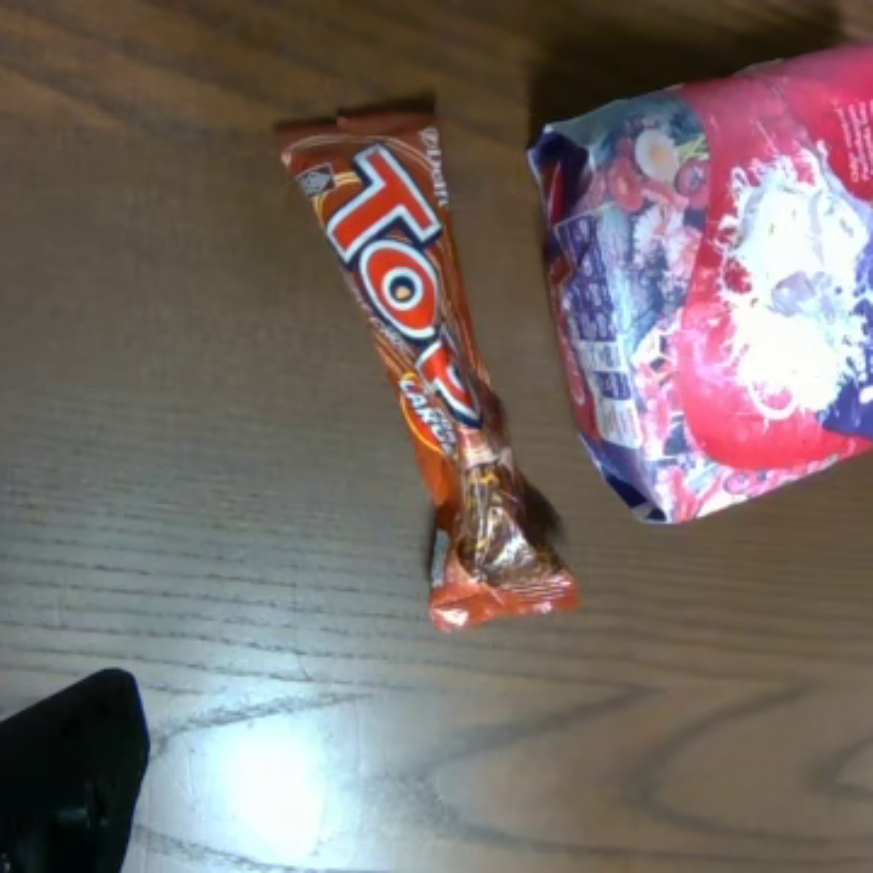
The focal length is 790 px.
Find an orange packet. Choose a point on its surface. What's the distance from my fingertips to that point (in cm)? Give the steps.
Where the fingertips would meet: pixel (511, 717), depth ≈ 9.5 cm
Orange packet: pixel (362, 161), depth ≈ 23.4 cm
Ahead = object depth - fingertip depth = 23.4 - 9.5 = 13.9 cm
Right of the fingertips ≈ -4.6 cm
Down from the fingertips ≈ -11.6 cm
Distance = √(ahead² + right² + down²) = √(13.9² + (-4.6)² + (-11.6)²) = 18.7 cm
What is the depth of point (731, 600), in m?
0.33
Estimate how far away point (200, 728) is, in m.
0.27
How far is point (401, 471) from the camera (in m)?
0.28
